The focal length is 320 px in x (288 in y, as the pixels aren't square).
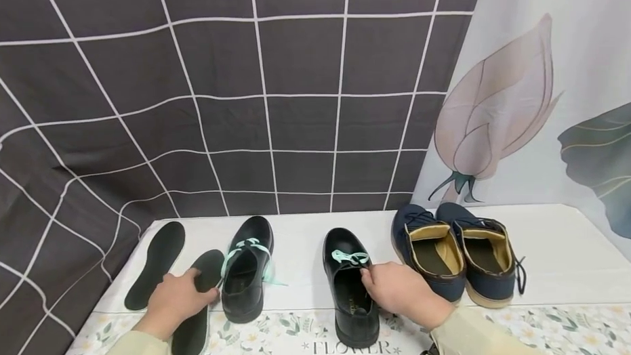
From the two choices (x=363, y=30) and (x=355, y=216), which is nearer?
(x=363, y=30)

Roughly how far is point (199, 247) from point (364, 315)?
0.400 m

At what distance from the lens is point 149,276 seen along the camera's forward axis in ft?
2.006

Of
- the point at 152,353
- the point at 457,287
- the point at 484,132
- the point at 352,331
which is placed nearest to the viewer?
the point at 152,353

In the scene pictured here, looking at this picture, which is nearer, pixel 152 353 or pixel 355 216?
pixel 152 353

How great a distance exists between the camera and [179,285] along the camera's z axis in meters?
0.512

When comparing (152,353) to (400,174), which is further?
(400,174)

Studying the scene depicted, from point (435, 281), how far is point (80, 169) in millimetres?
647

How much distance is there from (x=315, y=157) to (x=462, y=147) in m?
0.293

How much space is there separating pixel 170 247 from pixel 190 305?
0.776 feet

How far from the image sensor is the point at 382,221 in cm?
72.2

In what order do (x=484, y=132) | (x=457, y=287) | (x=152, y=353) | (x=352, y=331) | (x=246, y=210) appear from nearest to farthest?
(x=152, y=353) → (x=352, y=331) → (x=457, y=287) → (x=484, y=132) → (x=246, y=210)

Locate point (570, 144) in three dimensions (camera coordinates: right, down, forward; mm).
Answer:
(486, -67, 638)

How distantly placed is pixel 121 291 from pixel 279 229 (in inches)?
13.41

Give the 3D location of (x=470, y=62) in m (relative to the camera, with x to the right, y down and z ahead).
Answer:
(0.242, -0.198, 0.529)

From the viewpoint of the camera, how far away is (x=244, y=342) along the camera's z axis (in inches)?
19.94

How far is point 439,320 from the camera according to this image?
40.3 centimetres

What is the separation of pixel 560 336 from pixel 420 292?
25.7 cm

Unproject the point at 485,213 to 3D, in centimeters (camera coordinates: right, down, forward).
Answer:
(37.9, 9.0, 72.7)

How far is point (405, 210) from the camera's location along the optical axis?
68.6 centimetres

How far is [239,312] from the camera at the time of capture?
0.523 m

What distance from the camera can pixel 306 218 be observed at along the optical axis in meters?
0.741

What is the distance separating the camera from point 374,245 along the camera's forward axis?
26.01 inches
